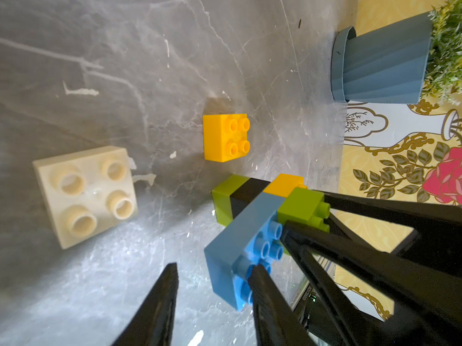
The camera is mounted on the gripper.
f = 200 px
gripper advance to level with the lime green brick at pixel (232, 183): 3 in
the yellow lego brick at pixel (226, 144) along-axis offset from the fingertips: 3 in
Aim at the yellow lego brick at pixel (226, 144) image vertical direction: Up
the blue brick at pixel (250, 236) side relative to gripper (left/right): Right
the lime green brick at pixel (232, 183) left/right of gripper: Right
left or right from the gripper to the yellow lego brick at pixel (226, 144): Right
